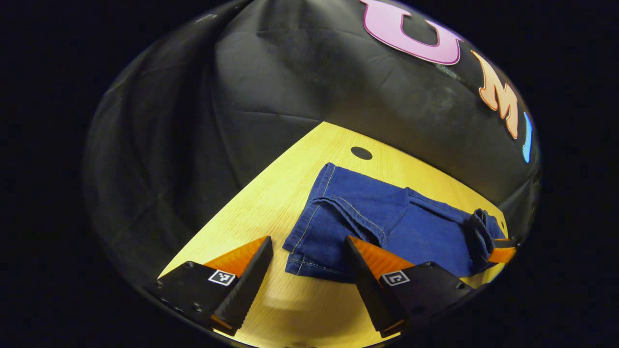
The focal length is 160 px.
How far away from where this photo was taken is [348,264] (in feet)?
0.404

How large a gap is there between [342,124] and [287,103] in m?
0.184

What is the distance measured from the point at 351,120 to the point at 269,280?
1.495 ft

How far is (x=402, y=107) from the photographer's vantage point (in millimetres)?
323

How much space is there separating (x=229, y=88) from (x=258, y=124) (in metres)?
0.202

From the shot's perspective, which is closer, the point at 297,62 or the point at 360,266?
the point at 360,266

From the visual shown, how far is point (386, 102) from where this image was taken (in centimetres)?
33.4

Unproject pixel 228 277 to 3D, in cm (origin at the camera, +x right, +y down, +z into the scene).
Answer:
(-4.7, 6.7, 6.4)

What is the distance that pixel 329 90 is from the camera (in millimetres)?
369

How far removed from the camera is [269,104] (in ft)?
1.407

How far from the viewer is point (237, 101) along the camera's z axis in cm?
43.4

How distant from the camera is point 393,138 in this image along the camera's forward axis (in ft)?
1.316

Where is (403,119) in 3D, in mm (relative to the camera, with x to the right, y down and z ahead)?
(264, -187, 346)

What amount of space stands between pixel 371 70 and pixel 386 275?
0.453 m

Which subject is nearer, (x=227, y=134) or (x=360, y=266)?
(x=360, y=266)

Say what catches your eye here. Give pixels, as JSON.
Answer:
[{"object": "table", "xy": [361, 153]}]

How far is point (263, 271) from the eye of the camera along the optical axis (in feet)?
0.342

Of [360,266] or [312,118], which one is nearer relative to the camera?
[360,266]
